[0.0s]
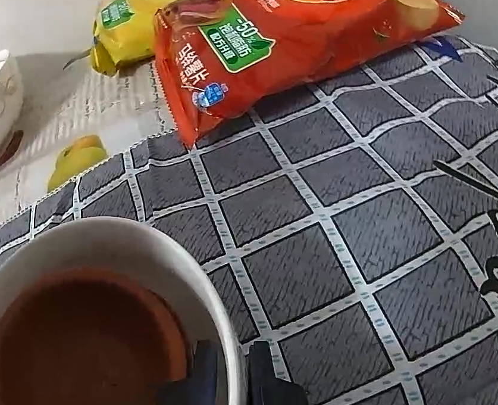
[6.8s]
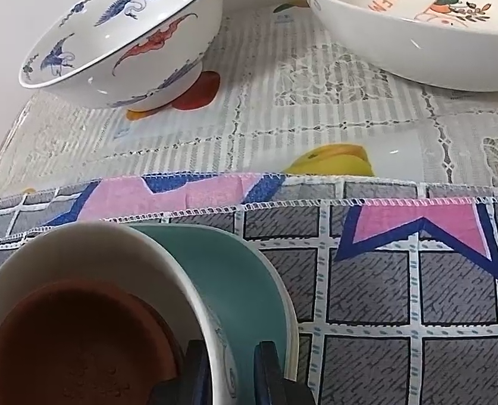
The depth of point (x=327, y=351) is 14 centimetres.
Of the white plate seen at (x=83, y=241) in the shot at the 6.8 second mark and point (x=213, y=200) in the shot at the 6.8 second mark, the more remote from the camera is point (x=213, y=200) in the shot at the 6.8 second mark.
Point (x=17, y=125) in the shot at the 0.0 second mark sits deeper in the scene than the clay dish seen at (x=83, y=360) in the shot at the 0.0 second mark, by 21 centimetres.
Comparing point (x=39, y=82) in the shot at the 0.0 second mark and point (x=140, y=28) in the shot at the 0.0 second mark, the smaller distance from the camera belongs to point (x=140, y=28) in the shot at the 0.0 second mark.
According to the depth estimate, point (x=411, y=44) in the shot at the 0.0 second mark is 22 centimetres from the camera.
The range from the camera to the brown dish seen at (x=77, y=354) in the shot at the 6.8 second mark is 11 centimetres.
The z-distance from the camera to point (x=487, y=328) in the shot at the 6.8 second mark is 12 centimetres.
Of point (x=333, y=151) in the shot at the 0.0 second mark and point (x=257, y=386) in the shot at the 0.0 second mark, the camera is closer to point (x=257, y=386) in the shot at the 0.0 second mark.
